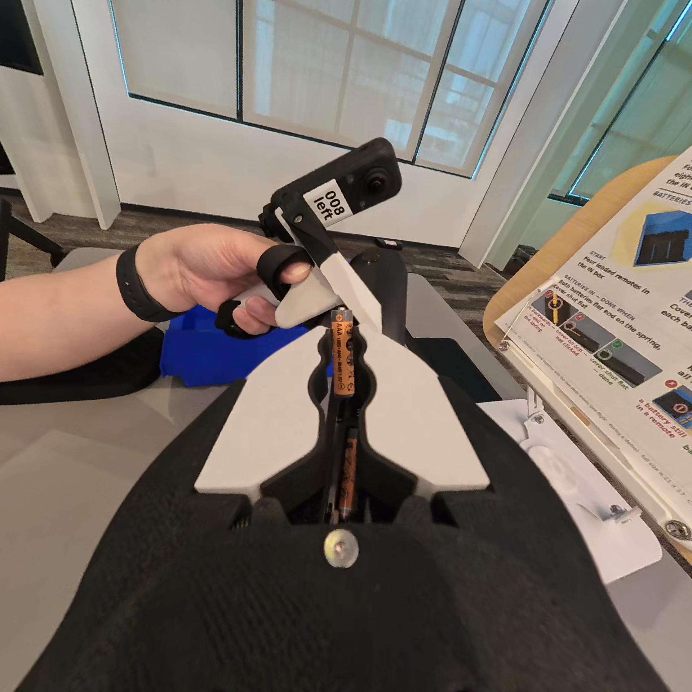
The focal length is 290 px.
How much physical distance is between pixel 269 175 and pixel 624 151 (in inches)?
156.03

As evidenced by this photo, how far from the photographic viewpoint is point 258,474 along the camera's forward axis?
0.218 feet

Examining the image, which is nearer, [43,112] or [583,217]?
[583,217]

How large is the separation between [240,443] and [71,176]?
2.898m

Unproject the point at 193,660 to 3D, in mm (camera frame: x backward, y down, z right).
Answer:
(-39, 42, -20)

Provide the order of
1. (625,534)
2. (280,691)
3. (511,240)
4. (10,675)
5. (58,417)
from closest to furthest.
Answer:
(280,691)
(10,675)
(58,417)
(625,534)
(511,240)

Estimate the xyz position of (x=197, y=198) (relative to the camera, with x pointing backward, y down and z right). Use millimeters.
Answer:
(-2432, -1233, -1242)

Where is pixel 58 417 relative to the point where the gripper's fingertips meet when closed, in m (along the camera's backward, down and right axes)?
(-0.157, 0.081, -0.298)

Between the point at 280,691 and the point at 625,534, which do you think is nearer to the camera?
the point at 280,691

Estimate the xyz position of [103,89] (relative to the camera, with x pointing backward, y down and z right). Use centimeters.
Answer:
(-189.9, -168.0, -158.6)

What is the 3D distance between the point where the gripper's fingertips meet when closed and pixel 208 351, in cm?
23.7

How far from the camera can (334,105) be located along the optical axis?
7.676ft

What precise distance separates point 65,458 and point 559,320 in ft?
1.680

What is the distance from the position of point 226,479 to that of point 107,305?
277 mm

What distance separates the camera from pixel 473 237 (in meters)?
3.283

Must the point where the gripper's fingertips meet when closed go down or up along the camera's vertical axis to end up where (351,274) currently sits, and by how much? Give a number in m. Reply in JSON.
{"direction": "up", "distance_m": 0.036}

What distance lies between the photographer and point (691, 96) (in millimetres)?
3059

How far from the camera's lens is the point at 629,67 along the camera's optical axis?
2732mm

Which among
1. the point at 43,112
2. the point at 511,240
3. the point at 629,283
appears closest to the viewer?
the point at 629,283

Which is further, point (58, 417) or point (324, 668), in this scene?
point (58, 417)

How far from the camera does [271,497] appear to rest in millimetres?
65

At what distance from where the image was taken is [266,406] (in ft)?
0.280

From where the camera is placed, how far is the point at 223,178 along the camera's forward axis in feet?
7.851

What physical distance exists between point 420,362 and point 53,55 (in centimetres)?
262.3

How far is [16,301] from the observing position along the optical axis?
0.265 metres

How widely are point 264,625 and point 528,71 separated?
12.309ft

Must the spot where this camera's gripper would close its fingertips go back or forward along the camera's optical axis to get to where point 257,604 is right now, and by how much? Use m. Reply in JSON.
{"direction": "back", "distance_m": 0.101}
